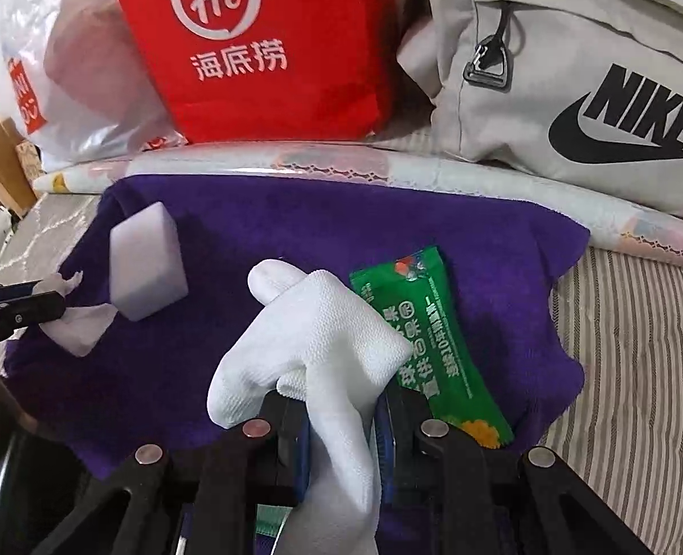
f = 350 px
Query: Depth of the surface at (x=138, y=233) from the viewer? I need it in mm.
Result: 227 mm.
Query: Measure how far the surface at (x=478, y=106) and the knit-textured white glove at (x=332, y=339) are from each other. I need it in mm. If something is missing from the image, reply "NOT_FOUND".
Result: 187 mm.
